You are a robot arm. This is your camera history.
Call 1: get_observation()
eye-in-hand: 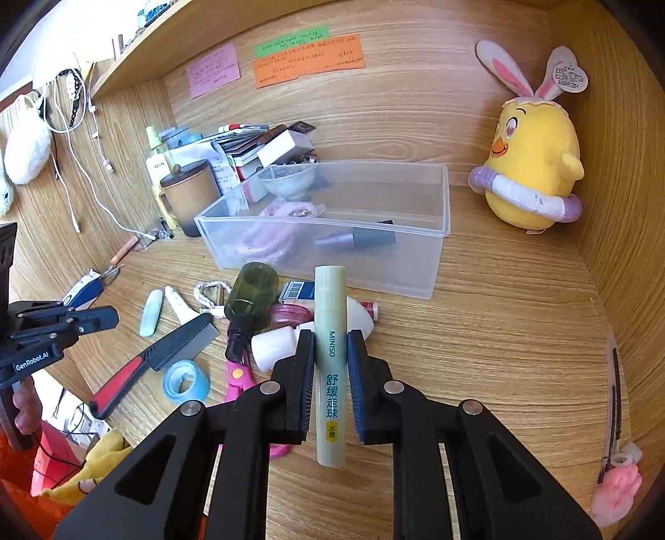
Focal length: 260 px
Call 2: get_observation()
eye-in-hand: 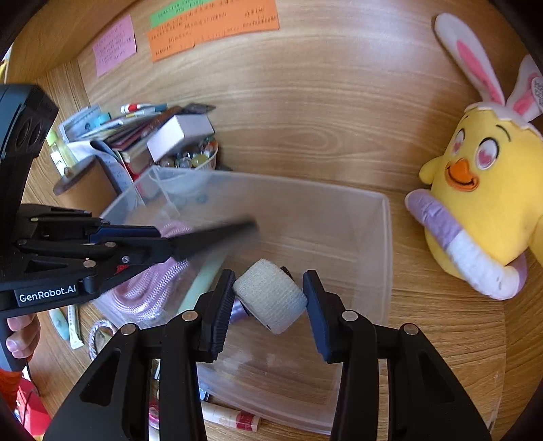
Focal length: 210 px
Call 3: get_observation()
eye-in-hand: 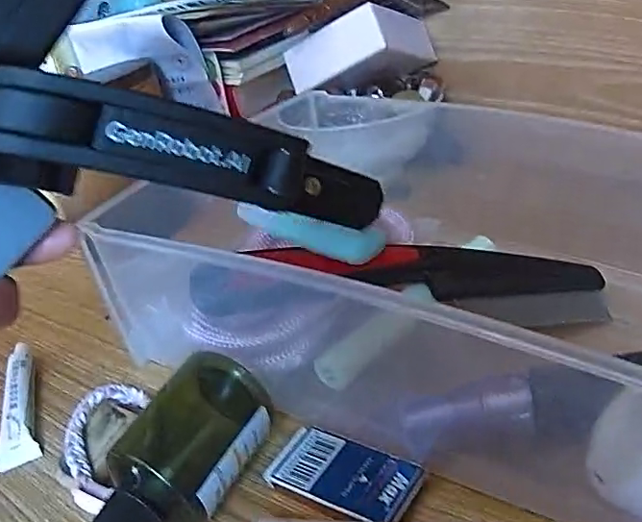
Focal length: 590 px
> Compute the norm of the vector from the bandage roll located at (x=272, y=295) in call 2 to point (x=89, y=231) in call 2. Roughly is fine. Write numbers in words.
thirteen centimetres
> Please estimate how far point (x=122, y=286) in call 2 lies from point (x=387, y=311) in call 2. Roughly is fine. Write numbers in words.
twenty-two centimetres
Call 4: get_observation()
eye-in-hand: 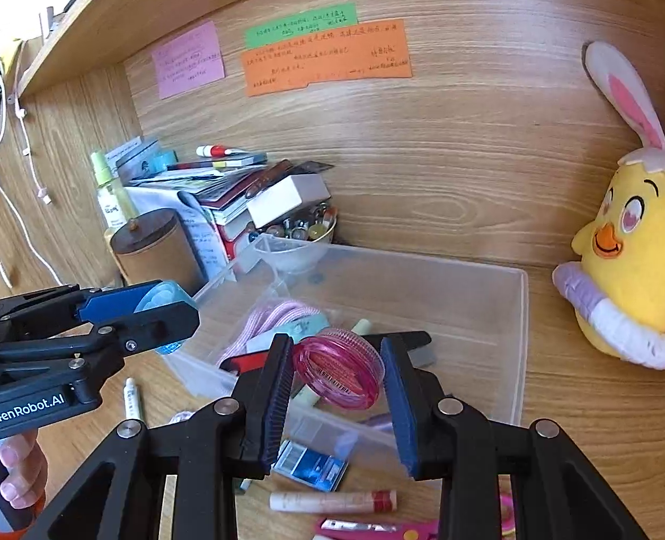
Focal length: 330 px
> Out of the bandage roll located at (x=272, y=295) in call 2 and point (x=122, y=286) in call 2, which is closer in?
the bandage roll located at (x=272, y=295) in call 2
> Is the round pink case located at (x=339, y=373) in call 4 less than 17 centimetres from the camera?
yes
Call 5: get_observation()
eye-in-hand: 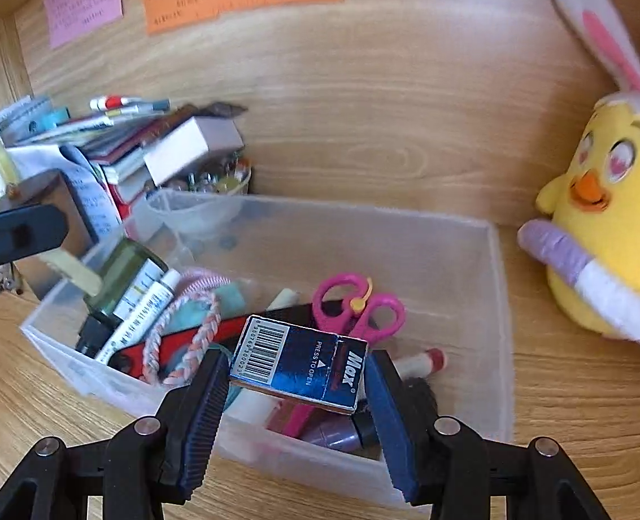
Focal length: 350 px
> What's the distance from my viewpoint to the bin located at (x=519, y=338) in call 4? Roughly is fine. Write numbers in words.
eighteen centimetres
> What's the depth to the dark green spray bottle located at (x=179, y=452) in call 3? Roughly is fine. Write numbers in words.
seventeen centimetres
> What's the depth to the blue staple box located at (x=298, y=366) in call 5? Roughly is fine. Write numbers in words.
twelve centimetres
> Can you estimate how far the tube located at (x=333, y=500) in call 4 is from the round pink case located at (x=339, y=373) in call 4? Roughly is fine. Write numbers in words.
thirteen centimetres
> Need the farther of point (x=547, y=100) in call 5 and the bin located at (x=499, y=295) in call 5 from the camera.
point (x=547, y=100) in call 5
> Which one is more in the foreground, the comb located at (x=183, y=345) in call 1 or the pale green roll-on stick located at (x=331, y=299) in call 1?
the pale green roll-on stick
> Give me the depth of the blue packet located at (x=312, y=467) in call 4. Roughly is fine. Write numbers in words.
twenty centimetres
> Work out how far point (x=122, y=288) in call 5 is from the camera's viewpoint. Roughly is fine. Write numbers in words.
nineteen centimetres
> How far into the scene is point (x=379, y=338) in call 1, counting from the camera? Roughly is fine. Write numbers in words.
twenty centimetres
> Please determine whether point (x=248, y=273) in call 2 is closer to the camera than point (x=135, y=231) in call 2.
yes
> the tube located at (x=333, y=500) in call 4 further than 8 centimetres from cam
yes
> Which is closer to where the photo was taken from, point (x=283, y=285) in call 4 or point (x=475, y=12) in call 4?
point (x=475, y=12) in call 4
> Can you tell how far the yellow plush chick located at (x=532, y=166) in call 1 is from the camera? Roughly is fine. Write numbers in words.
nineteen centimetres
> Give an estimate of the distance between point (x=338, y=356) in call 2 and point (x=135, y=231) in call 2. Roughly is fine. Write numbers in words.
fifteen centimetres
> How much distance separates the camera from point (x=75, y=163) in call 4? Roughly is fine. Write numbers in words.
thirty-eight centimetres
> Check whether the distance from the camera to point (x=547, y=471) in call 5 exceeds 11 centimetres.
no
